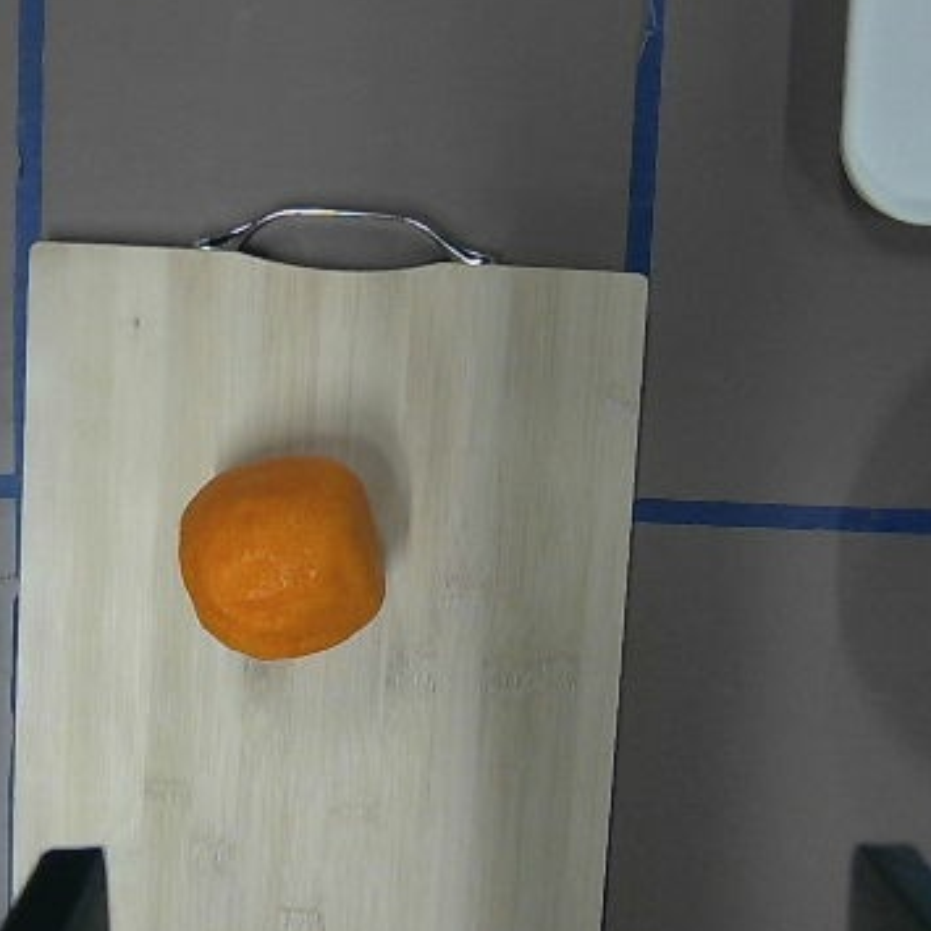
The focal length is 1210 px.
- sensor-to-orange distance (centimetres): 42.2
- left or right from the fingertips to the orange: left
